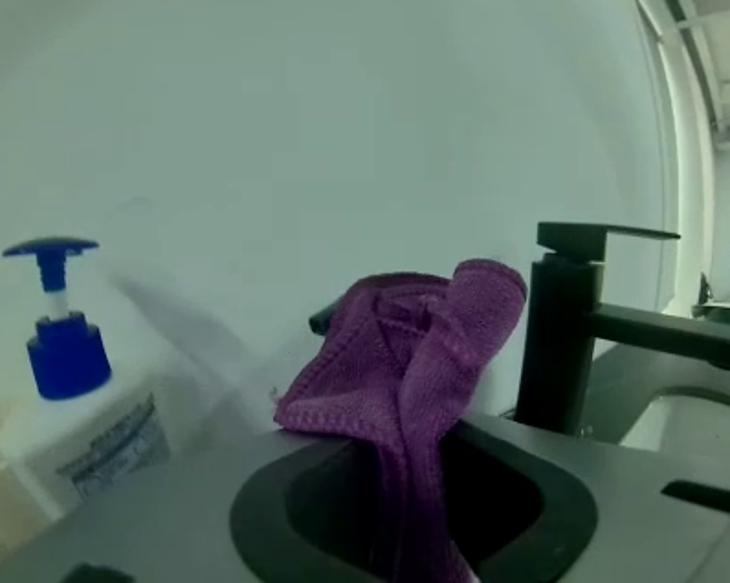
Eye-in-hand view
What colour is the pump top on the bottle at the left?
The pump top is blue.
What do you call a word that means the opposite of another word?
An antonym
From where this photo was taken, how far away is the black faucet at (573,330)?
Around 154 mm.
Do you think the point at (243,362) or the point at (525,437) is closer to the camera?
The point at (525,437).
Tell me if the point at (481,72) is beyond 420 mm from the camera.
No.
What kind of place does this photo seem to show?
It seems to be a washing area with a sink, next to a pale wall.
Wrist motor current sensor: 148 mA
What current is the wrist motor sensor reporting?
148 mA
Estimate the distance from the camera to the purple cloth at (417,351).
Around 96 mm.
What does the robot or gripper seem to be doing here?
It seems to be handling a purple cloth, perhaps to wipe or tidy up.
